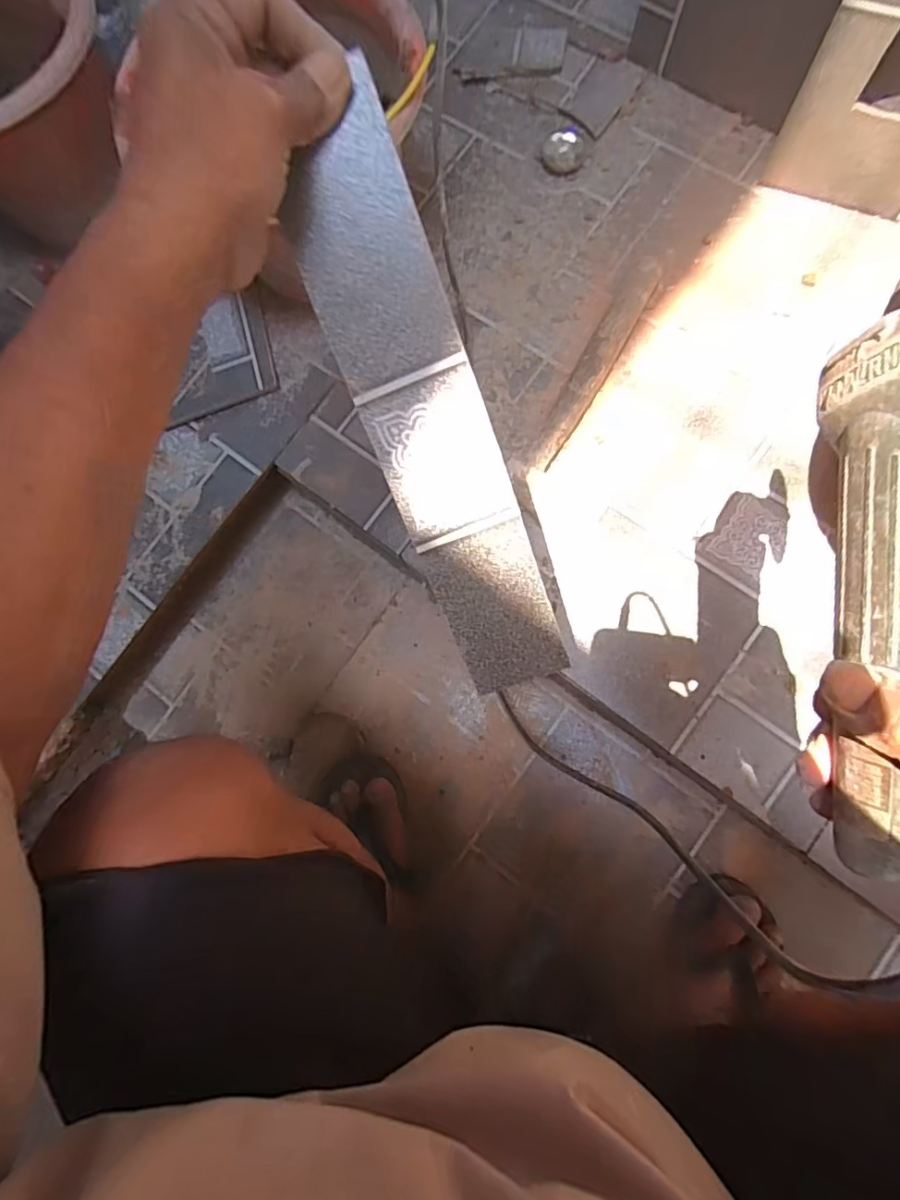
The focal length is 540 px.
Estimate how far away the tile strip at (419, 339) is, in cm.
34.8
